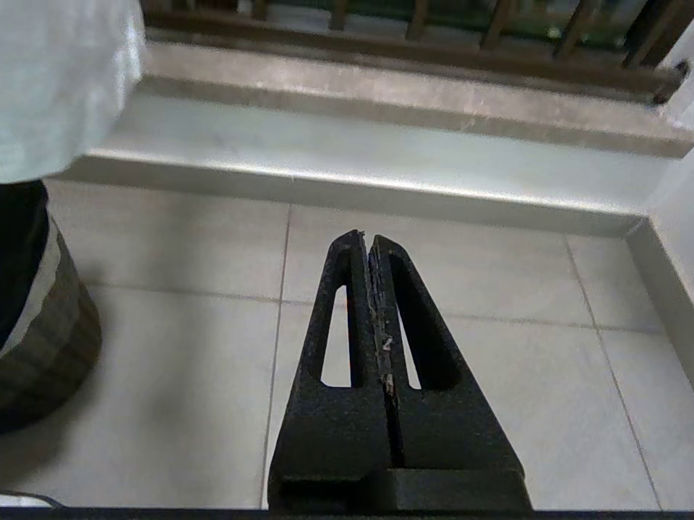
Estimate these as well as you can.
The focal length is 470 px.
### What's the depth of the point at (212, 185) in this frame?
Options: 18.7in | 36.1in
36.1in

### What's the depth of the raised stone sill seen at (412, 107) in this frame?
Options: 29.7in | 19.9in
29.7in

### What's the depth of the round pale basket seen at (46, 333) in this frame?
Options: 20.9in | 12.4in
20.9in

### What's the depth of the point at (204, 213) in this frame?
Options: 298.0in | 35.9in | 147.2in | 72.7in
35.9in

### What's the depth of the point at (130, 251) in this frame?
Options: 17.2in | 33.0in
33.0in

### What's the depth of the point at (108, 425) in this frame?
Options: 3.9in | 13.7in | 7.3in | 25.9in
25.9in

